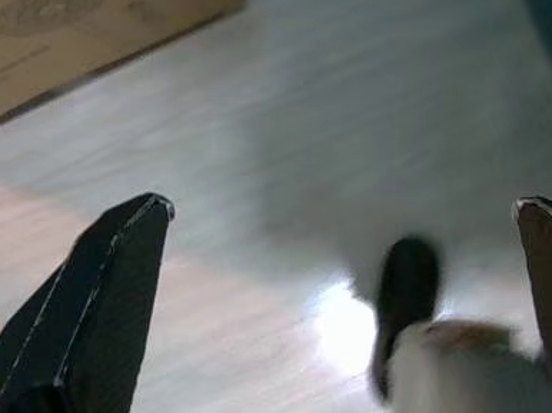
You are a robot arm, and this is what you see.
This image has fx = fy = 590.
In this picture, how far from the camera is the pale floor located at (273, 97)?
24.9in
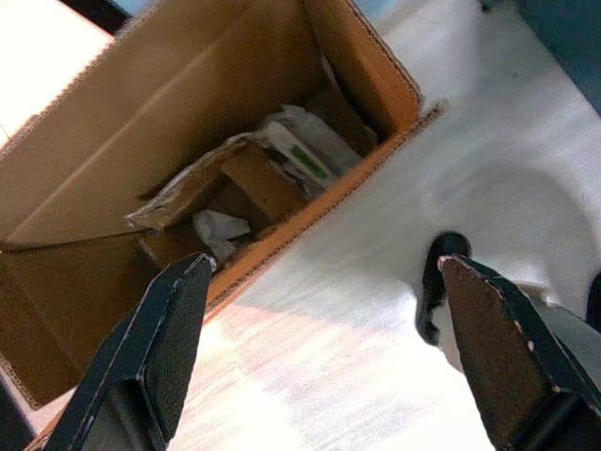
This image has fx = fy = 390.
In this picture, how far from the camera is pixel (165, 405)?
3.0in
